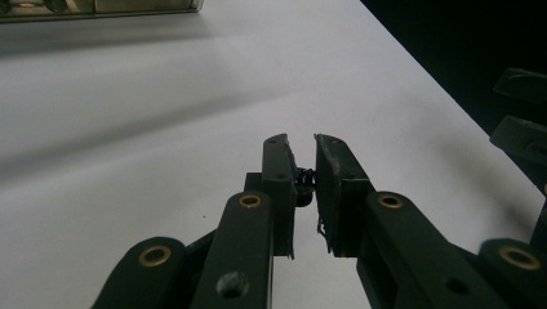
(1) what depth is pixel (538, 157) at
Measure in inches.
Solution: 7.5in from the camera.
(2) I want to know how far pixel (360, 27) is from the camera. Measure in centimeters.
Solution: About 37.0cm.
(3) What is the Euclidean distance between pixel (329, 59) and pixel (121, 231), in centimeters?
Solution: About 24.7cm, straight-line.
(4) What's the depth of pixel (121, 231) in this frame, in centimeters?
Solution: Estimated at 12.9cm.
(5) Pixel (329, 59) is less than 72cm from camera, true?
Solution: Yep.
